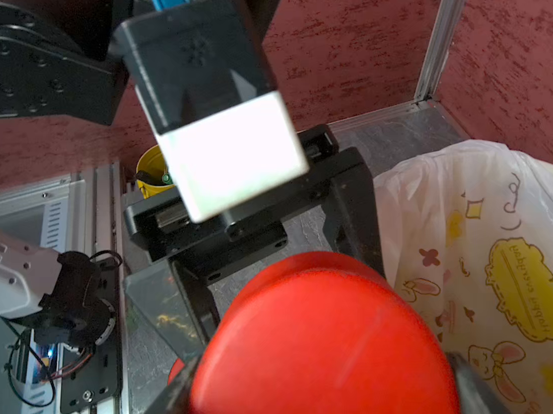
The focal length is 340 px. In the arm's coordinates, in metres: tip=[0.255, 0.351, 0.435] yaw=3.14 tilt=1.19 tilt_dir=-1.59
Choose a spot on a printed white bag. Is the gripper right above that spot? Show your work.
Printed white bag: at (522, 256)
Spot straight below the gripper: (321, 379)
Offset right in the picture ≈ 0.204 m
Offset up in the picture ≈ 0.149 m
Picture right, in the arm's axes = (cos(yaw), sin(yaw)) = (cos(3.14), sin(3.14)) = (-1.000, 0.002)
Picture up, in the arm's axes = (-sin(yaw), cos(yaw)) = (-0.002, -1.000)
Move = offset right * picture right + offset up * picture up = 0.204 * (-1.000, 0.002) + 0.149 * (-0.002, -1.000) = (-0.204, -0.149) m
New position = tip + move = (0.255, 0.351) + (-0.204, -0.149) = (0.051, 0.202) m
Length of the move = sqrt((-0.204)^2 + (-0.149)^2) = 0.253 m
Lined up (within 0.02 m)? 0.253 >= 0.02, so no
